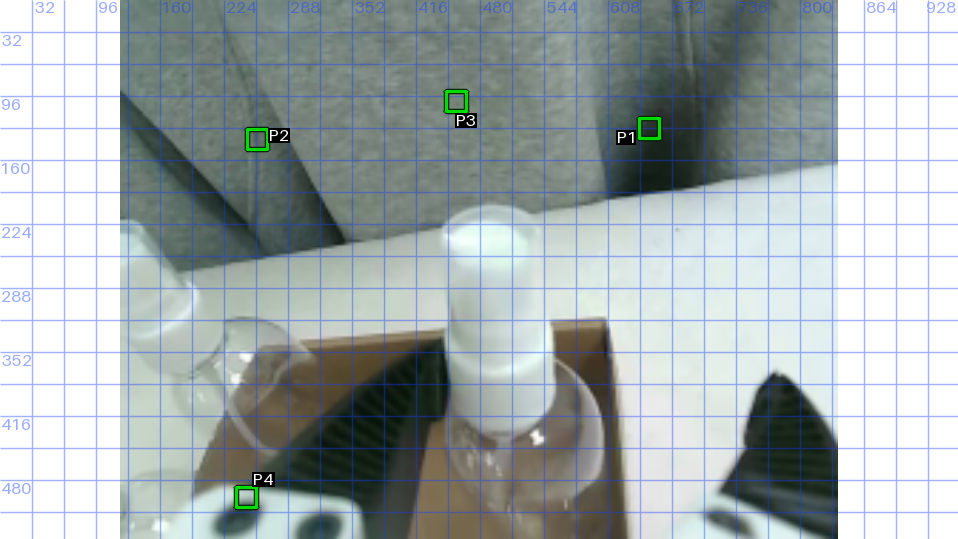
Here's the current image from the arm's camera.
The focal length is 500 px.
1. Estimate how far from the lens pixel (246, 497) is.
I'd estimate 0.074 metres.
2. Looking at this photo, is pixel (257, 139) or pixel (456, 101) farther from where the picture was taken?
Pixel (257, 139) is the farther one.
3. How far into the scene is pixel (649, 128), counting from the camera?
That's 0.291 metres.
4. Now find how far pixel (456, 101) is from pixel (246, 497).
Somewhere around 0.202 metres.
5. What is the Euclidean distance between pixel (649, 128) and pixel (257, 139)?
Close to 0.229 metres.
